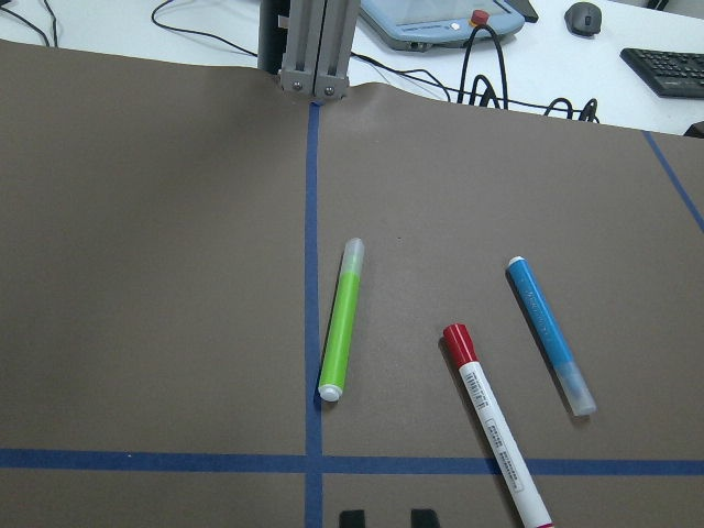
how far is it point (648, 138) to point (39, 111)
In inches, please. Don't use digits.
twenty-five inches
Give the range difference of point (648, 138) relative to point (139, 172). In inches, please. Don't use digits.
seven inches
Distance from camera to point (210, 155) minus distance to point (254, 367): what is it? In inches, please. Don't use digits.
five inches
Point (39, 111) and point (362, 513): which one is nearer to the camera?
point (362, 513)
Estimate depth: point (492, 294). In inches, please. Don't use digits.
sixteen inches
